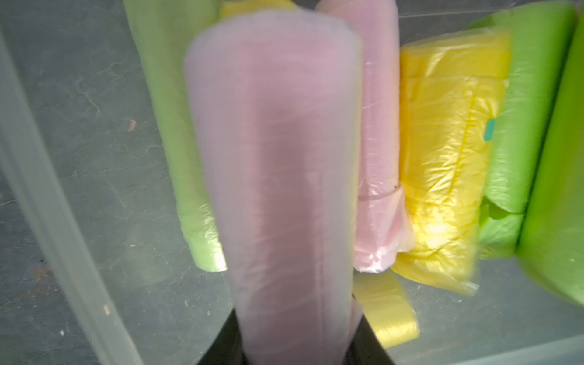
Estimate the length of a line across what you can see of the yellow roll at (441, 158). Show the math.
Physical span ~ 13.2 cm
Opposite edges: (426, 283), (458, 32)
Span in the image = sqrt((458 - 426)**2 + (283 - 32)**2) = 253 px
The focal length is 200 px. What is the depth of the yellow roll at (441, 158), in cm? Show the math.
Depth = focal length * physical span / span in the image = 200 * 13.2 / 253 = 10.4 cm
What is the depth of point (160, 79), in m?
0.095
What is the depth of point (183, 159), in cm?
10.3
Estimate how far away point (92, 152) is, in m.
0.144
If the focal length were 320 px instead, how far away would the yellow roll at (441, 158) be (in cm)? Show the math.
Depth = focal length * physical span / span in the image = 320 * 13.2 / 253 = 16.7 cm
